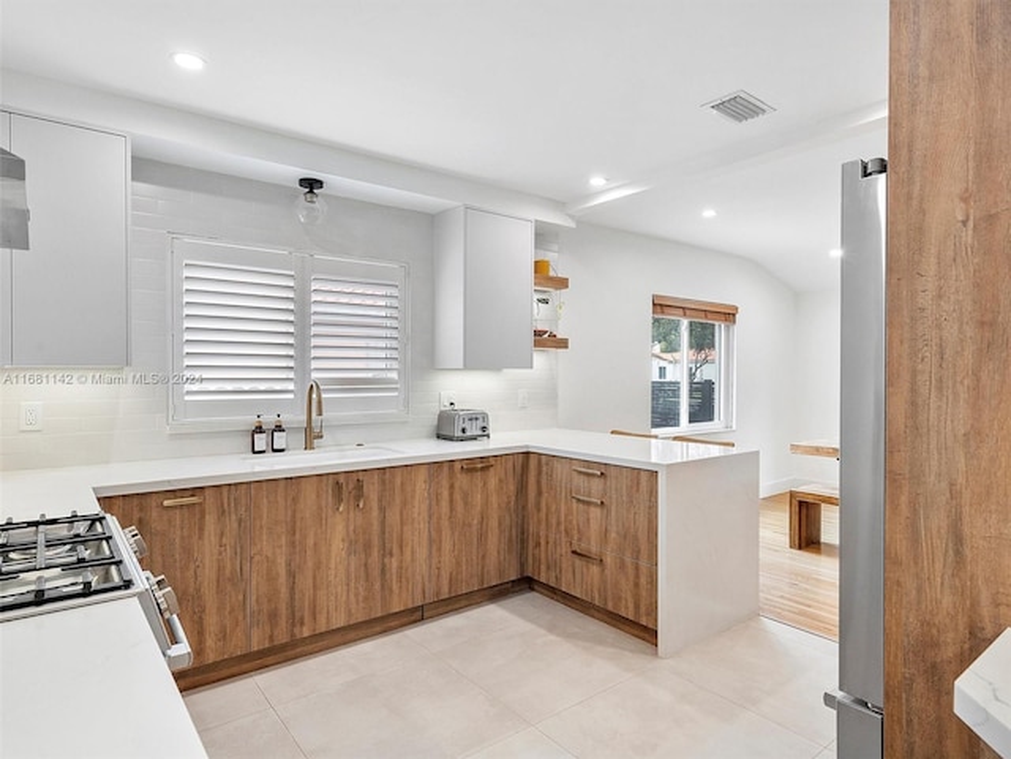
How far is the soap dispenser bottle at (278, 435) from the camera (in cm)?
322.1
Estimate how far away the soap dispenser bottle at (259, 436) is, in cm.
317.3
